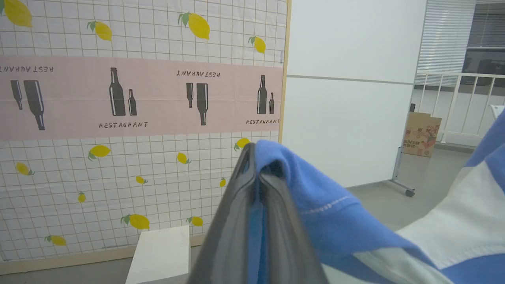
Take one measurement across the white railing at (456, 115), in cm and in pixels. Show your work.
Physical size ≈ 105.1 cm
Edges: (455, 143), (459, 72)
Apparent size = √((459 - 455)² + (143 - 72)²) = 71 px
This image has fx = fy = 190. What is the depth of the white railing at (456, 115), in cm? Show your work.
Distance = focal length × physical size / apparent size = 190 × 105.1 / 71 = 281.3 cm
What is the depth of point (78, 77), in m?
0.67
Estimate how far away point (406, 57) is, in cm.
135.5
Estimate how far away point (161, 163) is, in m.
0.85
